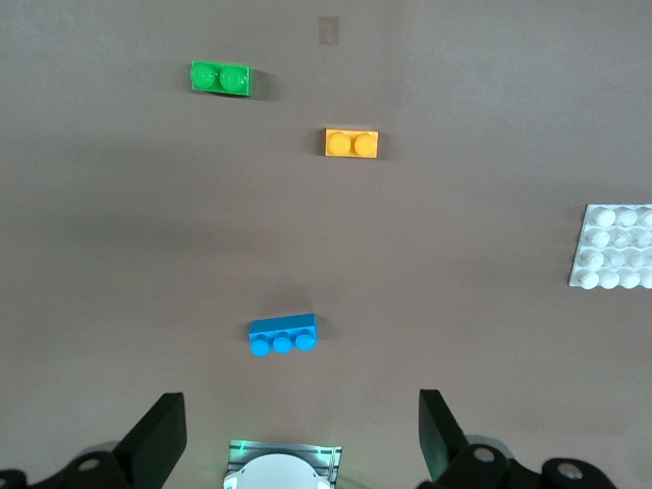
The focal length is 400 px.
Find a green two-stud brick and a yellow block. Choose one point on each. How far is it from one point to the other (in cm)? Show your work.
Green two-stud brick: pixel (219, 76), depth ≈ 43.5 cm
Yellow block: pixel (351, 143), depth ≈ 47.6 cm
Gap in the image plane ≈ 16.2 cm
Depth gap = 47.6 − 43.5 = 4.1 cm
Straight-line distance = √(gap in the image plane² + depth gap²) = √(16.2² + 4.1²) = 16.7 cm
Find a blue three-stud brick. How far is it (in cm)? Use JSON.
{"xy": [283, 335], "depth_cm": 56.5}
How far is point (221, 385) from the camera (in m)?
0.636
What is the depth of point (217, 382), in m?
0.634
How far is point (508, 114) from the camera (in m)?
0.505
